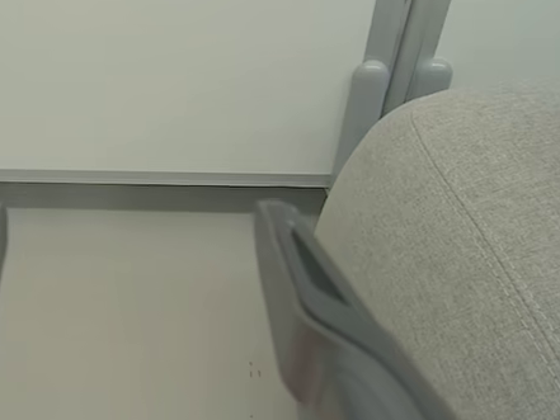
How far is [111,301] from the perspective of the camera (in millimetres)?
717

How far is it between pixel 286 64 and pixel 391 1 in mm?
127

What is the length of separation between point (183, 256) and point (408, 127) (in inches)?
15.85

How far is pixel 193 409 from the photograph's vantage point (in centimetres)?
62.8

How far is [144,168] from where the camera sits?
79.1 centimetres

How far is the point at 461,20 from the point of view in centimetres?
74.4

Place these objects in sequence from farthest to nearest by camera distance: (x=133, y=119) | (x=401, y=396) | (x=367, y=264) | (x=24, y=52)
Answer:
(x=133, y=119), (x=24, y=52), (x=367, y=264), (x=401, y=396)

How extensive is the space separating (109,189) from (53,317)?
24.9 cm

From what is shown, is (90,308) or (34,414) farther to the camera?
(90,308)

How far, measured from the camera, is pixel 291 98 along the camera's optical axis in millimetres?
762

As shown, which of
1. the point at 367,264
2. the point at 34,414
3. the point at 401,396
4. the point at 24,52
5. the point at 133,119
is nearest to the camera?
the point at 401,396

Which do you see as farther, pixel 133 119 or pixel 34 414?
pixel 133 119

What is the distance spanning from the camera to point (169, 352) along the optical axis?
67.7cm

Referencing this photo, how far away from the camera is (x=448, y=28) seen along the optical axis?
2.453ft

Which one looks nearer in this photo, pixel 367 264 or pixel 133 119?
pixel 367 264

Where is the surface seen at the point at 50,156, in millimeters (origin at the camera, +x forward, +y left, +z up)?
(757, 289, 66)

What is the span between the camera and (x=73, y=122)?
733 millimetres

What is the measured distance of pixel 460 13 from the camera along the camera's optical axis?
0.74m

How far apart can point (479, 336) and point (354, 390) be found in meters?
0.28

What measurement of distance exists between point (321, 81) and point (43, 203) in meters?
0.41

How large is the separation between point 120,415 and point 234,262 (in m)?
0.26

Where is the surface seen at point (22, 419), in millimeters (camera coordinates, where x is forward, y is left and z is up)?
(580, 246, -208)

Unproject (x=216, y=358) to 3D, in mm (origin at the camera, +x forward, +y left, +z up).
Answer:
(683, 68, -159)
